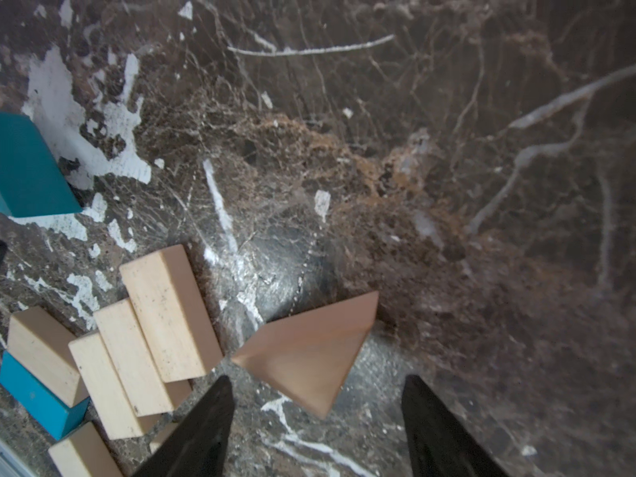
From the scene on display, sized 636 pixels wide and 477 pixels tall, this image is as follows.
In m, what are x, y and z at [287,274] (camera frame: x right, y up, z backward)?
(-0.014, -0.015, -0.121)

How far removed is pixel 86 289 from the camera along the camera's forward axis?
0.161 meters

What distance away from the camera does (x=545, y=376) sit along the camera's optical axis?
0.099 meters

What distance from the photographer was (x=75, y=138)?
0.468 feet

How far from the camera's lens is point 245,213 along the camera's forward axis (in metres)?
0.122

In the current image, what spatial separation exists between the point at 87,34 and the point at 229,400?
0.170m

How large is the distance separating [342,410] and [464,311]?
2.77 inches

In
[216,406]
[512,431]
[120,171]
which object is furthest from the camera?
[120,171]

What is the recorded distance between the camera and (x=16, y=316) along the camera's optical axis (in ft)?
0.537

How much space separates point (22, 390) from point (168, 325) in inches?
5.56

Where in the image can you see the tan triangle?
(309, 351)

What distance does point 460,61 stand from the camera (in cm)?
9.0

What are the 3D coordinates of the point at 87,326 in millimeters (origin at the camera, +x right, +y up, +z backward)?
(-146, -52, -167)

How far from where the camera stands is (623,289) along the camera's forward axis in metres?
0.088

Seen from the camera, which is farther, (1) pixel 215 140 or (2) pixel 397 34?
(1) pixel 215 140

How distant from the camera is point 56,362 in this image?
0.158 m

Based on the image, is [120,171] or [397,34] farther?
[120,171]

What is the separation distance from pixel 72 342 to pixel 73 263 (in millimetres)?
43
